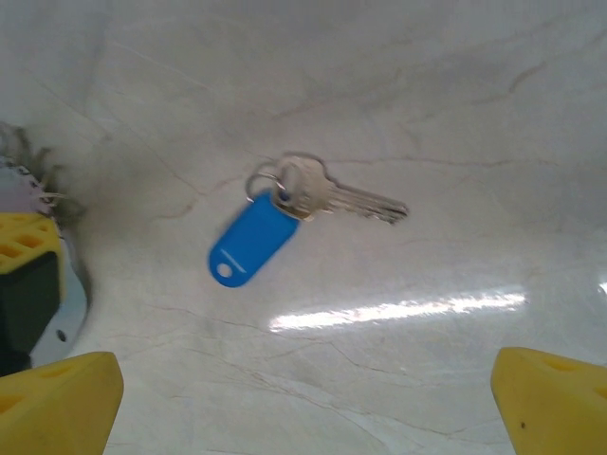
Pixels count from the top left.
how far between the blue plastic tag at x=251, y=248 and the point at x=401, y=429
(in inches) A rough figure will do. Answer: About 4 in apart.
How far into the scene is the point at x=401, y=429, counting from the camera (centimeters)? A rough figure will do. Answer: Roughly 16 cm from the viewpoint.
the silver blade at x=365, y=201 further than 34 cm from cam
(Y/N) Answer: N
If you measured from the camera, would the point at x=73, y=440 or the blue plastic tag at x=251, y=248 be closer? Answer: It's the point at x=73, y=440.
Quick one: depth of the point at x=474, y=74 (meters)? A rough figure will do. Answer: The point at x=474, y=74 sits about 0.12 m away.
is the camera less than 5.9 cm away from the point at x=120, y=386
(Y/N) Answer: N
